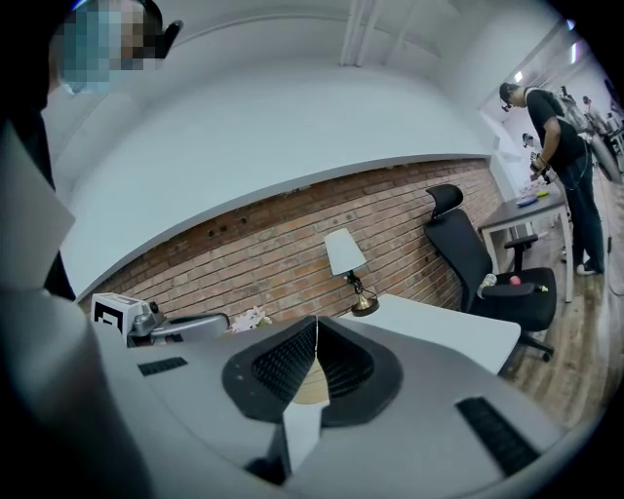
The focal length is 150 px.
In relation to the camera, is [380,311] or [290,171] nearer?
[380,311]

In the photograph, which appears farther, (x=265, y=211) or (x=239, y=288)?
(x=265, y=211)

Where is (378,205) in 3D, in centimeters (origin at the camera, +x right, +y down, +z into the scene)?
(38.8, -24.8, 82.9)

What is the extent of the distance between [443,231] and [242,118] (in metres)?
1.387

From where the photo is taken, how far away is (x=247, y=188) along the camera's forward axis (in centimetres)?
61.7

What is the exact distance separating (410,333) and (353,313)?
30.5 centimetres

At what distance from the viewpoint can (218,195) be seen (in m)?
0.597

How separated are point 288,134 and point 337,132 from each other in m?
0.288

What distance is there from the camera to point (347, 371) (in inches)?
2.65

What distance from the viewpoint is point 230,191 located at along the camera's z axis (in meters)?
0.606

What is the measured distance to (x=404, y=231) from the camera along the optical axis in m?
0.818

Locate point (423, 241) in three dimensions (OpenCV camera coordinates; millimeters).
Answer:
(702, -33, 822)

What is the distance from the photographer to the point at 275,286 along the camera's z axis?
699mm

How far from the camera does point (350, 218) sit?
79.5 cm

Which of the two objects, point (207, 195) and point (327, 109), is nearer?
point (207, 195)

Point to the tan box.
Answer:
[310, 389]

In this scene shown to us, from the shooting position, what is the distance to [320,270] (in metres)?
0.733

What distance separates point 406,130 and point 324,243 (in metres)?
1.054
